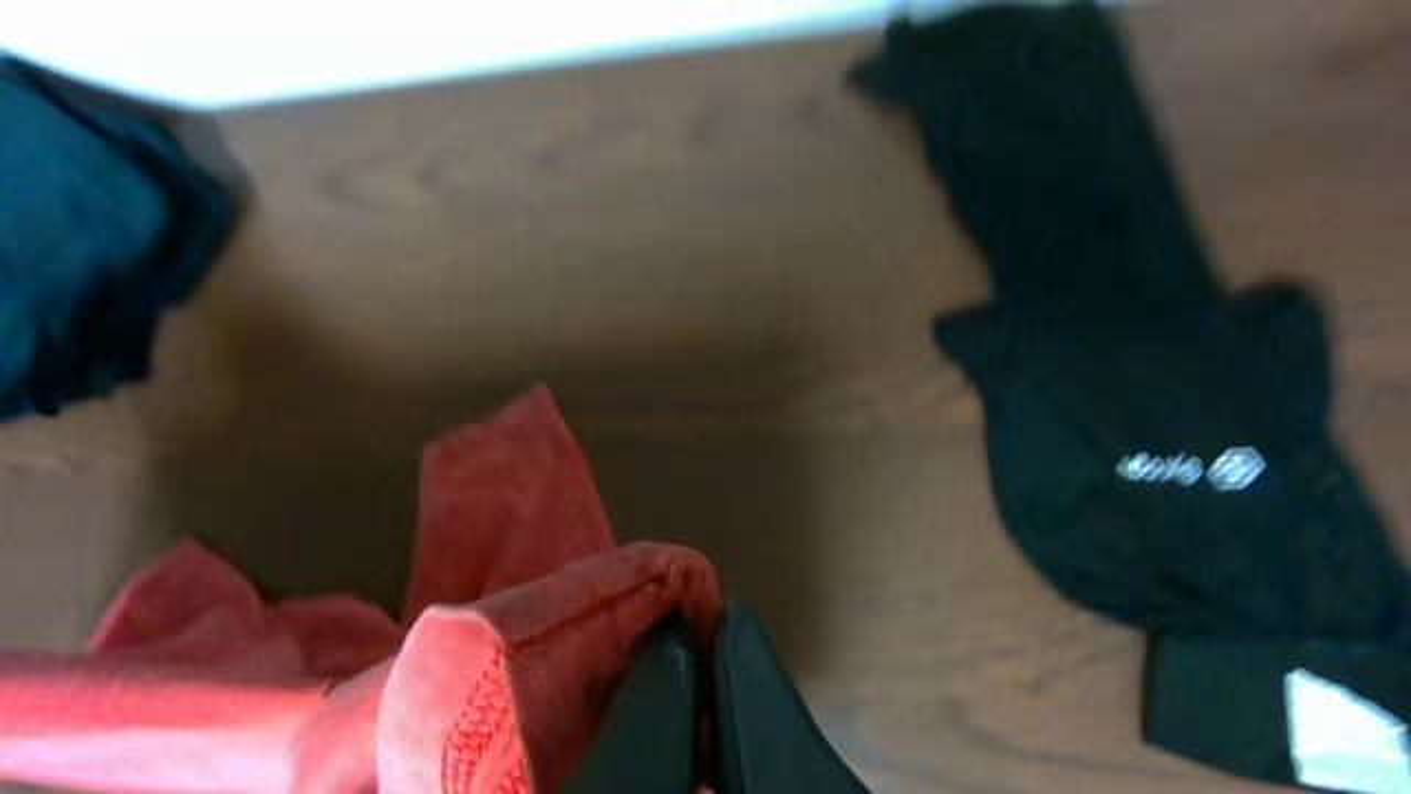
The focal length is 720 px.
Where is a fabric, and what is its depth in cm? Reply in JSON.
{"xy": [1187, 514], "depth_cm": 44.6}
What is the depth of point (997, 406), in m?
0.49
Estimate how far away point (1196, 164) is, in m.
0.53
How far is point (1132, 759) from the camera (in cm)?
43.1
